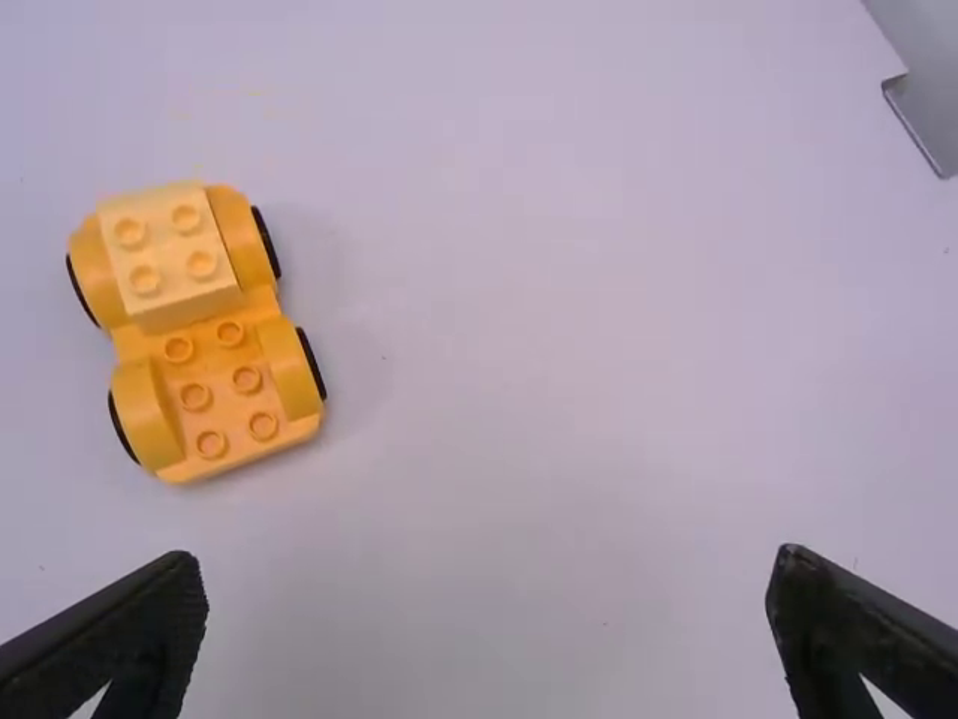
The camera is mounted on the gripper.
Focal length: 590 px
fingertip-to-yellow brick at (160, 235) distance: 14.5 centimetres
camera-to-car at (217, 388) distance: 18.3 centimetres
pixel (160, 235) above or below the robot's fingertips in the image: above
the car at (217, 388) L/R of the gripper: left
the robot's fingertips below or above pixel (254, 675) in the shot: above
